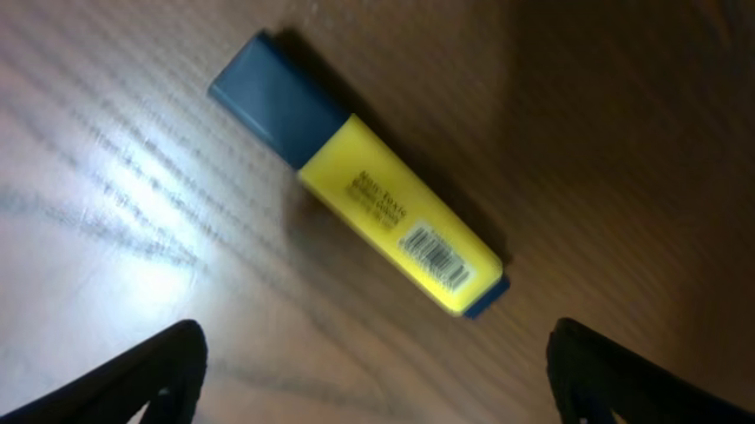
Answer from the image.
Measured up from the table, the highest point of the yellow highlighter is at 0.6 inches.
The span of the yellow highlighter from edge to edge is 1.0 inches.
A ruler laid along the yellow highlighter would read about 4.4 inches.
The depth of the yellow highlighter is 4.4 inches.
